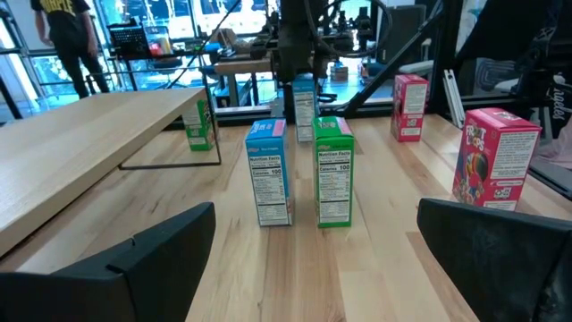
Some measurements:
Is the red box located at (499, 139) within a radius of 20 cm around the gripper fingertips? Nope.
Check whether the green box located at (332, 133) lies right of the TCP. Yep.
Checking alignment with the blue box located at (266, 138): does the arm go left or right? left
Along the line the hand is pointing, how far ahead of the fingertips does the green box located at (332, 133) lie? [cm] 22.9
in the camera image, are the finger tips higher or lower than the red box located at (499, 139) Lower.
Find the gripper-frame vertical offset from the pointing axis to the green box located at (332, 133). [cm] down: 2.5
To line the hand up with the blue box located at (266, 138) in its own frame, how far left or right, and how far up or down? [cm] left: 3.6, then down: 3.1
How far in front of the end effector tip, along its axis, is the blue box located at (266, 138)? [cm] 23.0
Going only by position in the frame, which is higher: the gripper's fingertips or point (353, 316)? The gripper's fingertips.
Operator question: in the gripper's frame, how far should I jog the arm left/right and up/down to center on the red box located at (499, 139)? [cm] right: 22.4, then down: 2.7
